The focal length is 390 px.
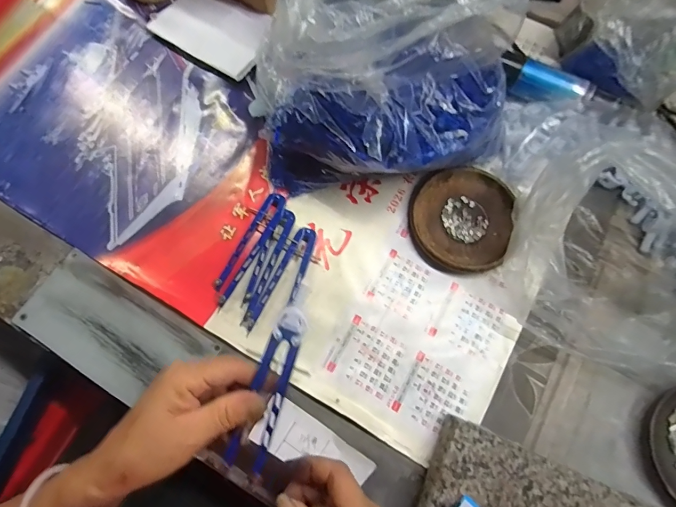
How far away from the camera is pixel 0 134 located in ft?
1.41

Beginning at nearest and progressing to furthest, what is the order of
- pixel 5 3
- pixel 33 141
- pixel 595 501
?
pixel 595 501 < pixel 33 141 < pixel 5 3

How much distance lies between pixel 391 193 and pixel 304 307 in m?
0.16

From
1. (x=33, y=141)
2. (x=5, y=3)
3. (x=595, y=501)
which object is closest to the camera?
(x=595, y=501)

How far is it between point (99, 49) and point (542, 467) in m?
0.67

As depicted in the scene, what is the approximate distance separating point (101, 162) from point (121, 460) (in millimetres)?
338

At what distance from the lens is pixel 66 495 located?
0.24 metres

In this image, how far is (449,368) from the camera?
39.9 cm

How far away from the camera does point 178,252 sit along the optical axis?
0.41m

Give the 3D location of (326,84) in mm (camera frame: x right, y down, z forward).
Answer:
(-12, -153, 356)

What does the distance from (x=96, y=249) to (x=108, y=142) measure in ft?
0.45

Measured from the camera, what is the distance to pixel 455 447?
355 millimetres

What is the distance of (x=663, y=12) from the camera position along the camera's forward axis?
39.4 centimetres

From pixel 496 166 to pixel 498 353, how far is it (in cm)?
20.8

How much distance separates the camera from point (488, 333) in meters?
0.41

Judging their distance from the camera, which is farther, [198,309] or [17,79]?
[17,79]

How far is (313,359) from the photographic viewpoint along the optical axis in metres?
0.39

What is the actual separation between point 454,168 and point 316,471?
321mm

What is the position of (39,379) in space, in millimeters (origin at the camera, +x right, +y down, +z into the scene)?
(-370, 157, 447)

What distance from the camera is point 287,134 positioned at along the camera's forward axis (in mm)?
385

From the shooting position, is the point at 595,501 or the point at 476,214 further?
the point at 476,214

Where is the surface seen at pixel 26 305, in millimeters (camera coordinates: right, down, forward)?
(-319, 54, 368)

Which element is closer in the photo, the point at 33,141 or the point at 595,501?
the point at 595,501
